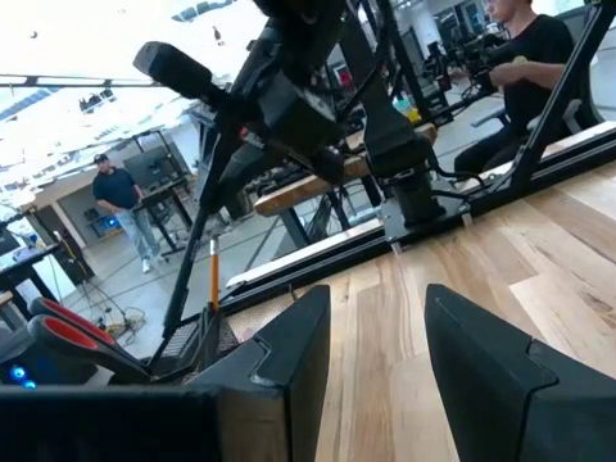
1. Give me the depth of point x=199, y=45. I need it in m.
~4.51 metres
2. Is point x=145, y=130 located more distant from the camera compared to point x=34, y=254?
Yes
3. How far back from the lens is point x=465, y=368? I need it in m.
~0.08 metres
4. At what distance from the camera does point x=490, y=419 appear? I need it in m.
~0.07 metres
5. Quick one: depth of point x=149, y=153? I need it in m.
~4.73 metres
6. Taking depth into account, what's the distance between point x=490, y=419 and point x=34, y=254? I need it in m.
~4.46 metres
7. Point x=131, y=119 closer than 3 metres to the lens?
No
